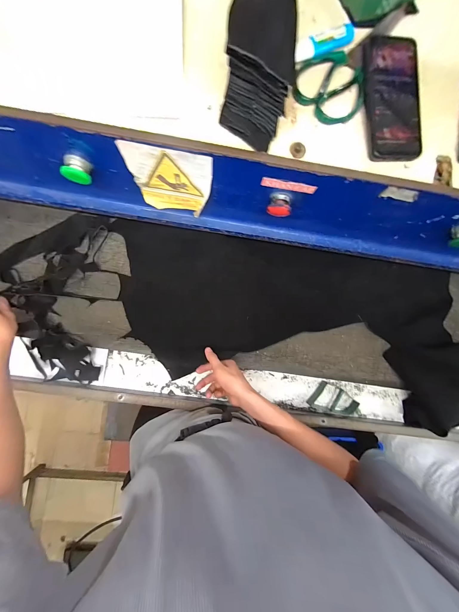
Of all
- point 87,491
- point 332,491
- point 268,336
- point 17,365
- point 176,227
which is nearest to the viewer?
point 332,491

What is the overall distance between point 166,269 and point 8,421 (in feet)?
1.21

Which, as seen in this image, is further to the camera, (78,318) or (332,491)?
(78,318)

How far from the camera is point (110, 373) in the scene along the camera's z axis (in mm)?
584

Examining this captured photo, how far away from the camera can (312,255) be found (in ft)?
1.84

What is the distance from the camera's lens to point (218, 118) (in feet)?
1.04

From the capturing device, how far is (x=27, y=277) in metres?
0.55

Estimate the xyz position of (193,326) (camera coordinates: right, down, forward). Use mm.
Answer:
(-86, 49, 569)

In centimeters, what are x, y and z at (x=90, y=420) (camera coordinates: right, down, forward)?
(-92.5, 76.2, 157.7)

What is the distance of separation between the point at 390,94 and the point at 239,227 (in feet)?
0.96

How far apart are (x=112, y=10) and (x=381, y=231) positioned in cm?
55.4

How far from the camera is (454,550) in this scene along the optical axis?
0.22 m

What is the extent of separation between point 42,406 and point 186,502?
5.568ft

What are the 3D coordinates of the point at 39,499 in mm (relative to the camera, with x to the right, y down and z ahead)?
(-1094, 1118, 1367)

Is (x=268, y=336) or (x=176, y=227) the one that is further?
(x=268, y=336)

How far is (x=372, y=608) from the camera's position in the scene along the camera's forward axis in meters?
0.17

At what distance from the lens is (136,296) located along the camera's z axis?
552 mm

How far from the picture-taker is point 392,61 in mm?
314

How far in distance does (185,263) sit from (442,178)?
1.540 feet

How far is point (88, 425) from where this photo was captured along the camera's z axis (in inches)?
61.82

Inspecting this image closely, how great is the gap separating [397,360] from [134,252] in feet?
2.32

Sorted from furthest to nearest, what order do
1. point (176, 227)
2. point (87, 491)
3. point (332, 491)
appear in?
point (87, 491)
point (176, 227)
point (332, 491)

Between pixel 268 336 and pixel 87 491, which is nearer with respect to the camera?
pixel 268 336
